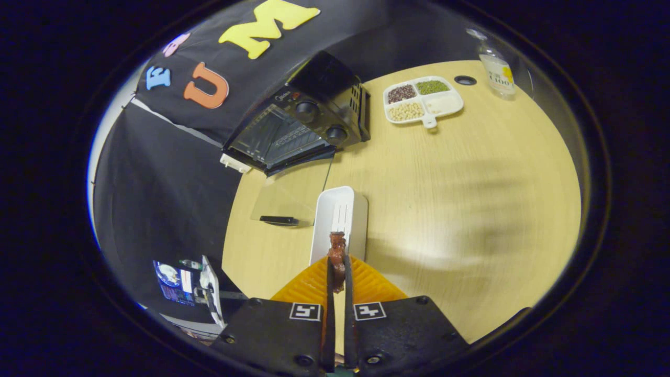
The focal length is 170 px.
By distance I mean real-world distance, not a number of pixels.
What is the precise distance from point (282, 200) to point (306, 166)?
12.0 cm

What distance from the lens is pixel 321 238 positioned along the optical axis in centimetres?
24.9

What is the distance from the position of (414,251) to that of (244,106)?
909mm

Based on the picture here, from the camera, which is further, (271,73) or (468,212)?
(271,73)

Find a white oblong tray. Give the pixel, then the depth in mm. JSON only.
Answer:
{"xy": [351, 210], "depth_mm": 220}

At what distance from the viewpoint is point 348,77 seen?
1.028 feet

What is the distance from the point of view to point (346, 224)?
0.854ft

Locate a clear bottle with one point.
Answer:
(497, 65)

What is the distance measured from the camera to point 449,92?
21.7 centimetres

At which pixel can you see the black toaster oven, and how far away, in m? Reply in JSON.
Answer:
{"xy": [309, 120], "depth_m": 0.250}

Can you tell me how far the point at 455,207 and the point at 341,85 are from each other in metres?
0.321

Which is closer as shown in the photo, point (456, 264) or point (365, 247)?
point (456, 264)

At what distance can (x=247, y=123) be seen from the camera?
27.7 centimetres

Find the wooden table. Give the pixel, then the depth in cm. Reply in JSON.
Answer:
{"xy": [460, 210], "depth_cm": 17.7}

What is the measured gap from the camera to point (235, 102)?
1.947 ft

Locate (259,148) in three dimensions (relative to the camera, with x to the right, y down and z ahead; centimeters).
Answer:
(-24.3, -14.9, 45.7)

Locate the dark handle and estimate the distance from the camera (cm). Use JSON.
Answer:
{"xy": [278, 220], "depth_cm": 31.6}

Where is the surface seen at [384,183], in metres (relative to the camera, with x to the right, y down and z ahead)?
(0.073, -0.015, 0.265)

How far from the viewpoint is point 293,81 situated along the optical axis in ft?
0.600

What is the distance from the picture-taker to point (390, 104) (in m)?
0.302

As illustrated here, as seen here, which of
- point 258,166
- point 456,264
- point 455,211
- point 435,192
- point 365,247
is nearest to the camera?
point 456,264

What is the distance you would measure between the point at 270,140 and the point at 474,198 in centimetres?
55.1
